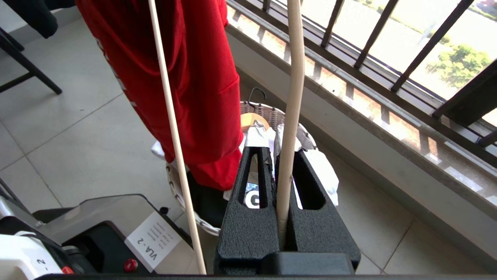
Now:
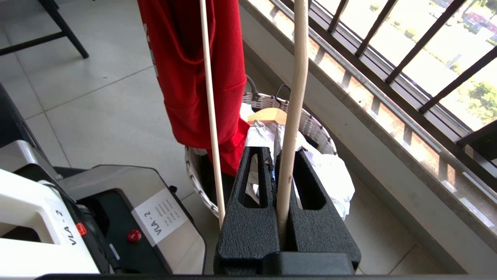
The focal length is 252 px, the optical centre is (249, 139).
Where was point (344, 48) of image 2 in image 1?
[310, 41]
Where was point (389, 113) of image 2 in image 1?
[364, 97]
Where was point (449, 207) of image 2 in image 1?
[437, 178]
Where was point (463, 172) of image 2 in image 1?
[444, 142]
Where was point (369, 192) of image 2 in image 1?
[360, 176]
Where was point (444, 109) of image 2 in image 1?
[415, 83]
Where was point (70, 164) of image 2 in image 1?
[60, 203]
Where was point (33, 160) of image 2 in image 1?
[9, 213]
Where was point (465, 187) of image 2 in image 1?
[448, 156]
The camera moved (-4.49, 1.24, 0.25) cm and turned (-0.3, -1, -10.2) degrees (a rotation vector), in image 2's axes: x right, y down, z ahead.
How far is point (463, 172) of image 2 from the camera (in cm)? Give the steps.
Same point in image 1: (444, 142)
Lens distortion: small
With the camera's turn undone = (444, 142) rotated by (0.3, 1, 10.2) degrees = (447, 176)
Shift in x = 447 - 463 = -16 px
Pixels from centre = 447 - 249 = 198 px
Depth = (focal length · move right - pixels from centre · move ahead) / shift = (252 · (-4.49) - 198 · 0.25) / (-16) = (-1131.48 - 49.5) / (-16) = -1180.98 / (-16) = 73.8 cm
